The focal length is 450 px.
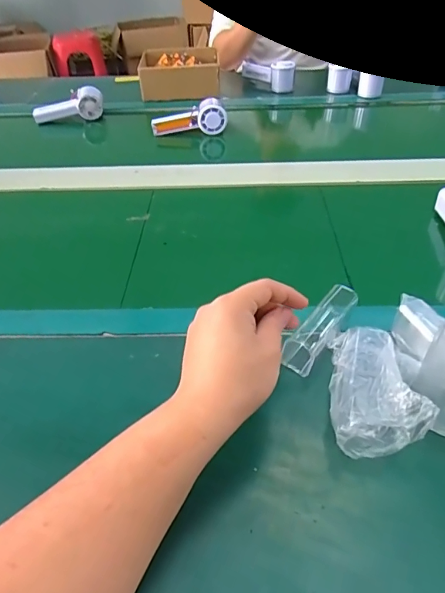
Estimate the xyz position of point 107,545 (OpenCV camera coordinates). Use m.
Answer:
(-0.070, 0.151, 0.270)

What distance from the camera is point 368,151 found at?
1.41m

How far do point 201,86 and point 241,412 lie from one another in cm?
92.4

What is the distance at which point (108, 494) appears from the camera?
275 mm

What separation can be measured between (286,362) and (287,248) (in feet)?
0.87

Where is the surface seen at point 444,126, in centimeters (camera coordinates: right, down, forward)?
(66.5, -50.8, 133.3)

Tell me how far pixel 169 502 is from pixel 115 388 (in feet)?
0.99

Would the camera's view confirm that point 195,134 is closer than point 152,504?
No

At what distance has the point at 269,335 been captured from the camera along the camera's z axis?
1.179 feet

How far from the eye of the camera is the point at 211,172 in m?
0.82

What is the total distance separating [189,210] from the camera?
69.2 cm

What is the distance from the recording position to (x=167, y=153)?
92.5cm

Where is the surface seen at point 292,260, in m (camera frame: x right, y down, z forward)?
(0.100, -0.052, 0.638)

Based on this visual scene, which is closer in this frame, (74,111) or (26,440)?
(26,440)

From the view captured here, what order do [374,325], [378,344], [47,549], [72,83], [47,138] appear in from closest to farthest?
[47,549] → [378,344] → [374,325] → [47,138] → [72,83]

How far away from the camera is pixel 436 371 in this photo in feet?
1.20

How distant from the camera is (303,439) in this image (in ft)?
1.27

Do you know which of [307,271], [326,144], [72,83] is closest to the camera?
[307,271]

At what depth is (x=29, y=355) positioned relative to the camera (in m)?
0.52

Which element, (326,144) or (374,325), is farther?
(326,144)

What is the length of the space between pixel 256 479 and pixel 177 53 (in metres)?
1.09

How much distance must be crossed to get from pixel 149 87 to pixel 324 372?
86.5cm

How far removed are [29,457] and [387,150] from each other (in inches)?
51.75
